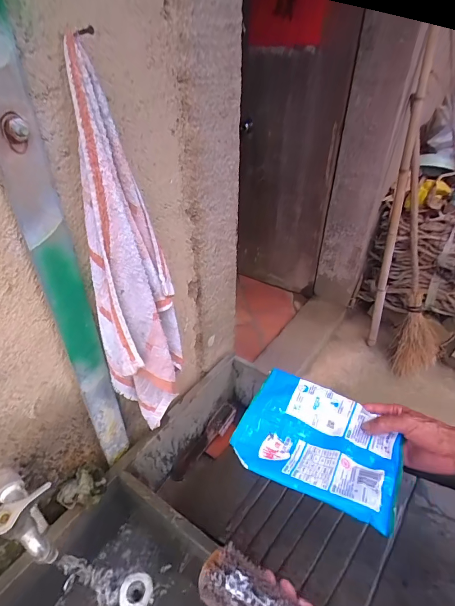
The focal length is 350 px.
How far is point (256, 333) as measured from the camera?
213.0 cm

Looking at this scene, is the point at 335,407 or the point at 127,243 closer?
the point at 127,243

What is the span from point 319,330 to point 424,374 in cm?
56.3

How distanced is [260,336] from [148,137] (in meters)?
1.765

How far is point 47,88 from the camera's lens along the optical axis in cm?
35.1

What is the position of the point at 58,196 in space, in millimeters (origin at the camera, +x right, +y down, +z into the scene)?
(-190, -119, 397)

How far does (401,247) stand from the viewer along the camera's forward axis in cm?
185.8

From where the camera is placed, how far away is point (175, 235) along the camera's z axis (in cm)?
59.6

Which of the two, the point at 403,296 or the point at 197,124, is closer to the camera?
the point at 197,124

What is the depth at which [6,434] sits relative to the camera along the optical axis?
45.9cm

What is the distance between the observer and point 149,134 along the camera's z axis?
47.7cm

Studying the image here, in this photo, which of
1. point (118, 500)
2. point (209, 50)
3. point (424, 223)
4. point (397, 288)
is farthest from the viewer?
point (397, 288)

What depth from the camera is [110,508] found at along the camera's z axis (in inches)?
27.55

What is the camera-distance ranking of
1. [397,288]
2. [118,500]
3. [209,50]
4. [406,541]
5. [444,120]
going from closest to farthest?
[209,50] < [406,541] < [118,500] < [397,288] < [444,120]

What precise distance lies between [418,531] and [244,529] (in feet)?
0.931

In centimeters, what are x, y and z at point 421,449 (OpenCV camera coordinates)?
(26.2, 19.8, 47.5)

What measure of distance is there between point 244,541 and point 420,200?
1.865 m

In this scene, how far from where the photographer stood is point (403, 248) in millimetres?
1866

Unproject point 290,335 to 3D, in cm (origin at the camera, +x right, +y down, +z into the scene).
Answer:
(34.9, 18.0, 194.8)

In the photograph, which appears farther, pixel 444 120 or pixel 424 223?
pixel 444 120

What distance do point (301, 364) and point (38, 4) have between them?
1.779 meters

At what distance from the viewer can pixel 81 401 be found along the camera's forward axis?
1.819 ft

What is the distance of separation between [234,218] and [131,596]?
28.11 inches
